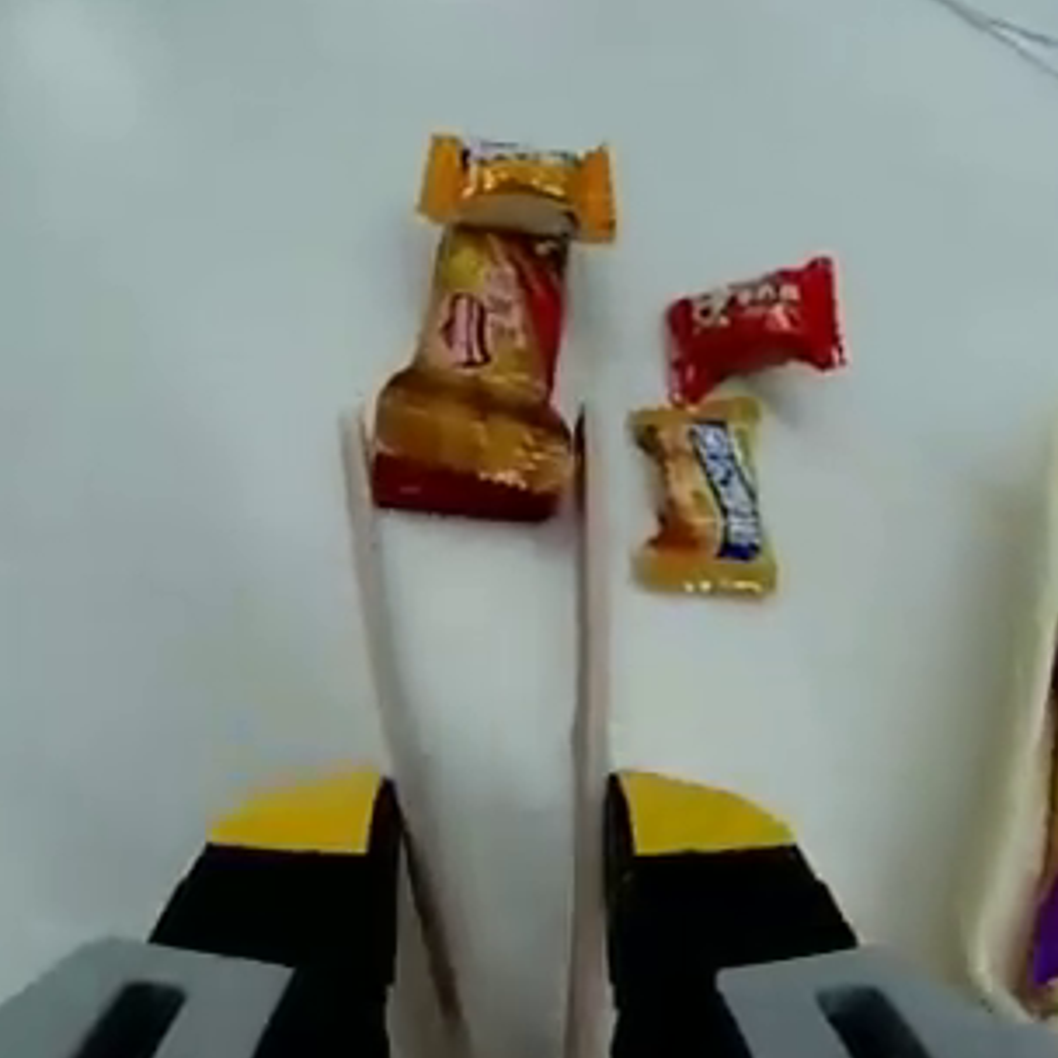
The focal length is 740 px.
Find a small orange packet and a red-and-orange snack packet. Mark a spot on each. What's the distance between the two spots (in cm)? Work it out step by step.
Small orange packet: pixel (516, 186), depth ≈ 15.7 cm
Red-and-orange snack packet: pixel (485, 384), depth ≈ 14.8 cm
Offset in the image plane ≈ 4.6 cm
Depth offset = 15.7 - 14.8 = 0.9 cm
Straight-line distance = √(offset in the image plane² + depth offset²) = √(4.6² + 0.9²) = 4.7 cm
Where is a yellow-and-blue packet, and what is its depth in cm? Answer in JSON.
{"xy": [708, 495], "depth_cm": 15.5}
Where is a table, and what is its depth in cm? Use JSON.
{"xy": [5, 443], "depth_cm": 19.4}
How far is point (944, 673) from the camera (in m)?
0.13
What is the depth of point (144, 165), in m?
0.27
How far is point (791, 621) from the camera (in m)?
0.14
